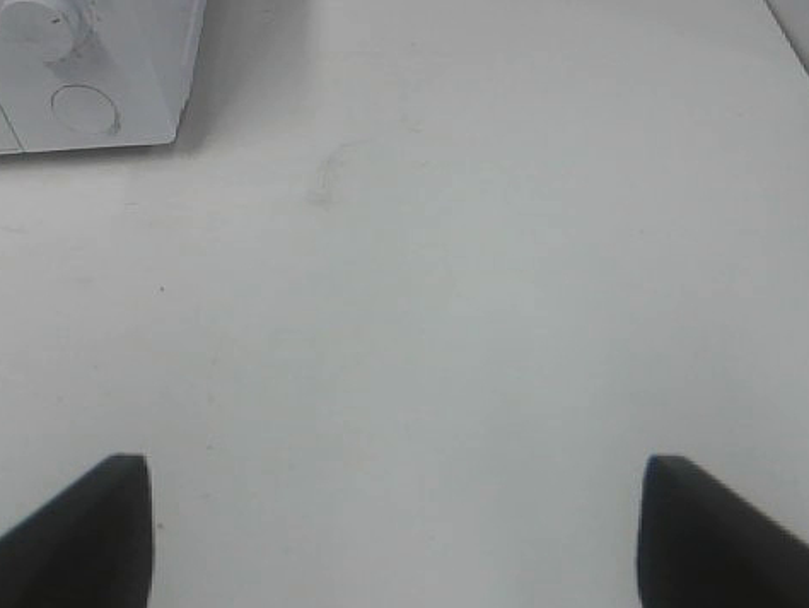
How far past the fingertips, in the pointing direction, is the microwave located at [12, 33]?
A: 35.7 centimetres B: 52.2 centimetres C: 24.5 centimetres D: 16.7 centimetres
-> A: 35.7 centimetres
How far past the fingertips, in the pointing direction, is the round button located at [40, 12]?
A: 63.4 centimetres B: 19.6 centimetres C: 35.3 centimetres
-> C: 35.3 centimetres
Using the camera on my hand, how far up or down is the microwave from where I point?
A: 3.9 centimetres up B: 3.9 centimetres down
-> A: 3.9 centimetres up
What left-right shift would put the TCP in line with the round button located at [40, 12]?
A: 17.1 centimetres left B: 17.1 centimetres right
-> A: 17.1 centimetres left
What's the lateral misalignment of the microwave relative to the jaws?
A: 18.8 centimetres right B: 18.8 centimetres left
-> B: 18.8 centimetres left
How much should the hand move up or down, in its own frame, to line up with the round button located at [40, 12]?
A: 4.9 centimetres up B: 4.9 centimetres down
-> A: 4.9 centimetres up
